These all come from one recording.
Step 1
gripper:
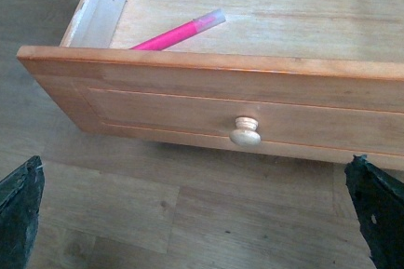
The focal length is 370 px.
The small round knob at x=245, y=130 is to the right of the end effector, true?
Yes.
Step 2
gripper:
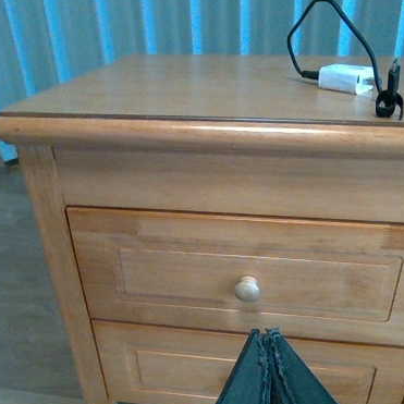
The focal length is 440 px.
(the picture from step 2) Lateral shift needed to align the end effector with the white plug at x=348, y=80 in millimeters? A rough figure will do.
120 mm right, roughly.
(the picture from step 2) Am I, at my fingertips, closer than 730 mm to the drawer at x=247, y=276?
Yes.
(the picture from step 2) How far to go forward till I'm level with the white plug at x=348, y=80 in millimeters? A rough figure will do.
About 379 mm along the axis.
